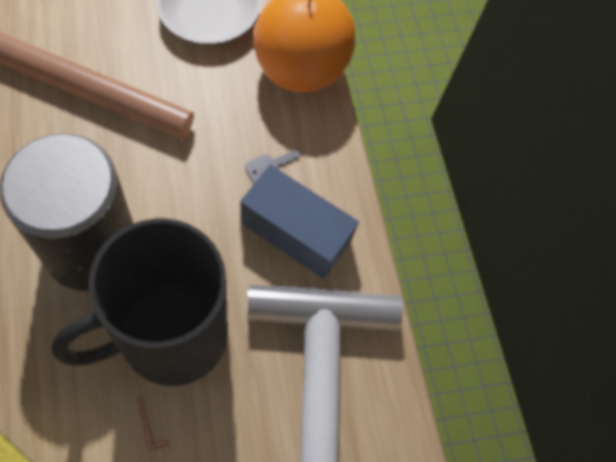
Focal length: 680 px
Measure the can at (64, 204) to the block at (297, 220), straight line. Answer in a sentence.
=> It comes to 16.8 centimeters.
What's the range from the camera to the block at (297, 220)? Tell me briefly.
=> Estimated at 49.4 centimeters.
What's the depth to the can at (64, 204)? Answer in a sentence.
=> The depth is 40.4 centimeters.
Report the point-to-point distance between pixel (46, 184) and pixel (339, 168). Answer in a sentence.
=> I'd say 24.2 centimeters.
